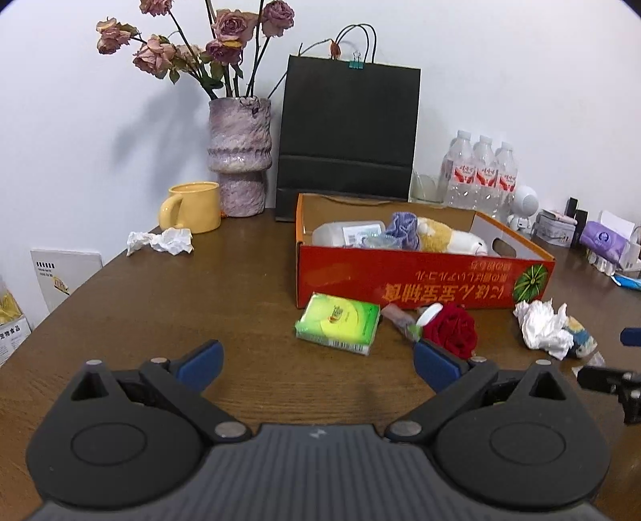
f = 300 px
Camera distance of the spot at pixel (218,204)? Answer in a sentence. It's roughly 51.6 cm from the lens.
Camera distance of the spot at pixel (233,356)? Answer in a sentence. It's roughly 24.0 cm from the lens.
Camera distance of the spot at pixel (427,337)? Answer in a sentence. It's roughly 23.8 cm from the lens.
